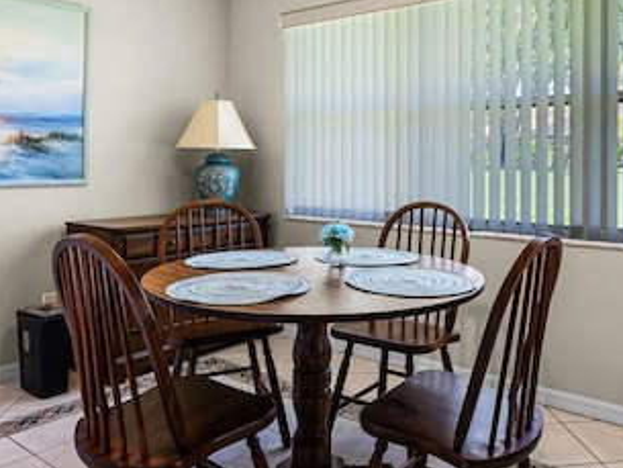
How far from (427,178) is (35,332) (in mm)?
2129

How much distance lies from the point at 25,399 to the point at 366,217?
6.47 ft

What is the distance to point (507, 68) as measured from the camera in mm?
2778

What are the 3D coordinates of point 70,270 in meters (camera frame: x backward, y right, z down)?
(-1.55, -0.58, 0.08)

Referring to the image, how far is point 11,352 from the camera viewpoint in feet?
11.3

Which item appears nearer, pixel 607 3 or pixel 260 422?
pixel 260 422

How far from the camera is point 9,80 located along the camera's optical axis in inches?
128

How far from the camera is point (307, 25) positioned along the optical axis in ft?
12.1

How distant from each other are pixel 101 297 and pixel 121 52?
261 centimetres

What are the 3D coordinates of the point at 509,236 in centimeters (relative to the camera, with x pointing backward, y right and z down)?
(-286, 101, 1)

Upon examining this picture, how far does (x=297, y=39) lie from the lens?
12.4 ft

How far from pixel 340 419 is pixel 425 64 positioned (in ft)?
6.20

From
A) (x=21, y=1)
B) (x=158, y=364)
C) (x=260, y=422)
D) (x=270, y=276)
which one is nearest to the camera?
(x=158, y=364)

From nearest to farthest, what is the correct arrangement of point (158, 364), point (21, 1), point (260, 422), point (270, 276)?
point (158, 364) → point (260, 422) → point (270, 276) → point (21, 1)

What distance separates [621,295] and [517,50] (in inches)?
50.1

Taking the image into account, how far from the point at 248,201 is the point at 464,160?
176 cm

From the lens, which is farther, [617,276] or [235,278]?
[617,276]

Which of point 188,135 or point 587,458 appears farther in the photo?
point 188,135

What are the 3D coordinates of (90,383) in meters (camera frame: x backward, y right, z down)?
(-1.55, -0.52, 0.35)

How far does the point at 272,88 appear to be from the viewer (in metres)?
3.98

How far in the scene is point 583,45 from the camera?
8.20ft

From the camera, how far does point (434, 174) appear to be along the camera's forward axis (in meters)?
3.18

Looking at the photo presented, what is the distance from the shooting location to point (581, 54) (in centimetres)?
251
